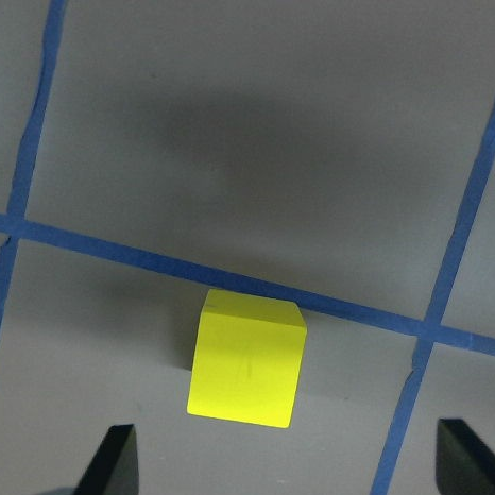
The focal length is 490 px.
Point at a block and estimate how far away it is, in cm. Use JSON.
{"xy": [248, 358], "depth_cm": 20.9}
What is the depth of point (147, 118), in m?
0.25
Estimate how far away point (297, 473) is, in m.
0.28
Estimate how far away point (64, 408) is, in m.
0.27
